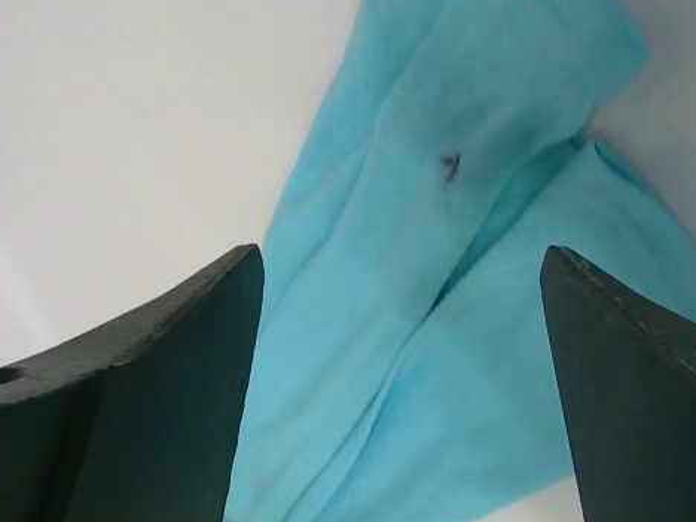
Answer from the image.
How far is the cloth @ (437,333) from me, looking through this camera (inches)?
9.2
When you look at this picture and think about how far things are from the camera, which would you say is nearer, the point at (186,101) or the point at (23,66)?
point at (186,101)
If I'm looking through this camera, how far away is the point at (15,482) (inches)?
2.4
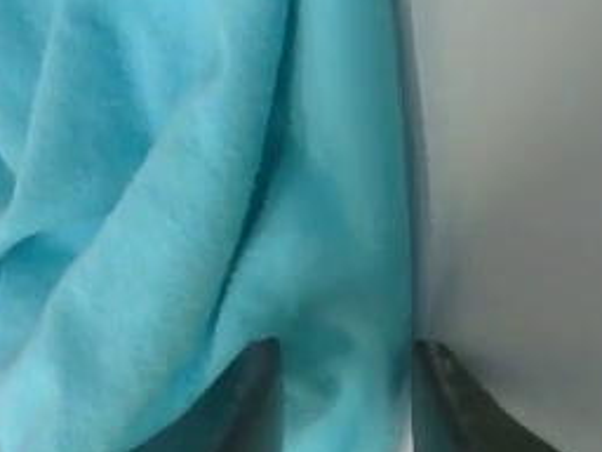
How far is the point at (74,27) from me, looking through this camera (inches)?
6.4
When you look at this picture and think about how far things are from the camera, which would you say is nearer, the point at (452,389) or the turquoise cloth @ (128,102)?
point at (452,389)
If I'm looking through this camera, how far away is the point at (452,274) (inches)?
5.7
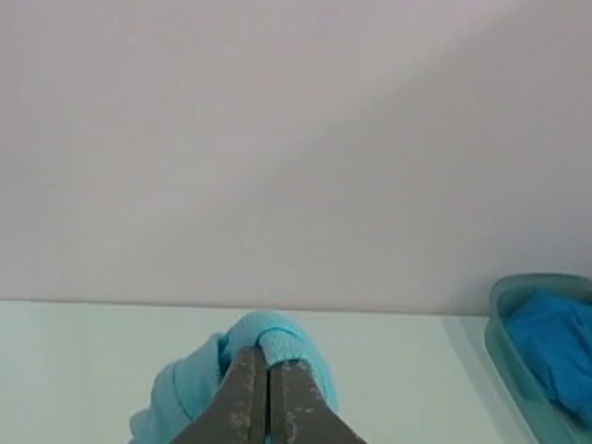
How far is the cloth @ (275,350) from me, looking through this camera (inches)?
5.5
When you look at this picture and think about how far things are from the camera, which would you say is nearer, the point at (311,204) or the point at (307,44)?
point at (307,44)
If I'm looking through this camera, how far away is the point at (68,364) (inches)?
29.9
